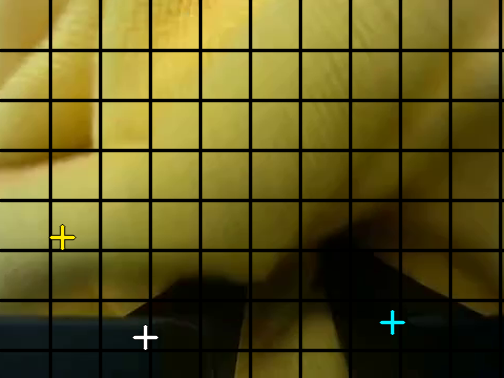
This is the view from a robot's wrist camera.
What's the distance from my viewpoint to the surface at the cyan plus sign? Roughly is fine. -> around 62 mm
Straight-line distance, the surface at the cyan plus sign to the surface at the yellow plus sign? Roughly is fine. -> around 68 mm
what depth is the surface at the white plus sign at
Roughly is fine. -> around 34 mm
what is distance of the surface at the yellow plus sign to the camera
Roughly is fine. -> around 72 mm
